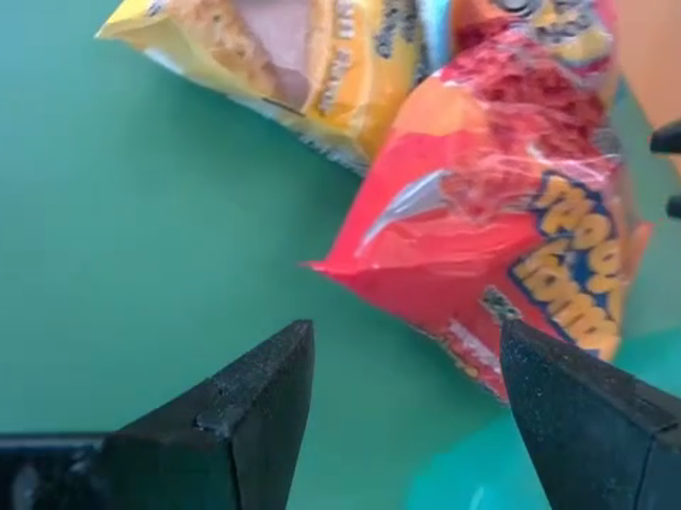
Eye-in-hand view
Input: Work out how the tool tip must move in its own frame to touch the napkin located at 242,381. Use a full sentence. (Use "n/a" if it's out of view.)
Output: n/a
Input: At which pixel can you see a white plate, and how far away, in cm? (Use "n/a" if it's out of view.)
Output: n/a
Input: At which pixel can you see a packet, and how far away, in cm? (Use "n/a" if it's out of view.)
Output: 505,225, 14.1 centimeters
